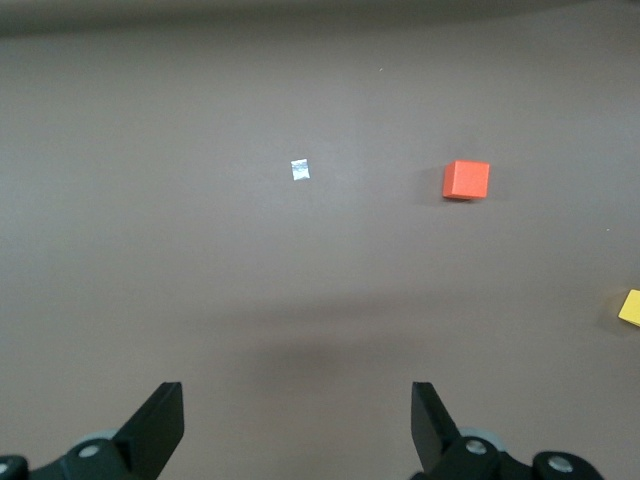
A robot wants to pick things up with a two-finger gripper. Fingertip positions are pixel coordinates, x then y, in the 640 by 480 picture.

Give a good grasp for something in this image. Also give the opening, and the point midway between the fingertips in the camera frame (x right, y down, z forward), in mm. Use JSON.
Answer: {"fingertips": [[460, 208], [464, 154]], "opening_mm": 81, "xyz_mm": [208, -94, 577]}

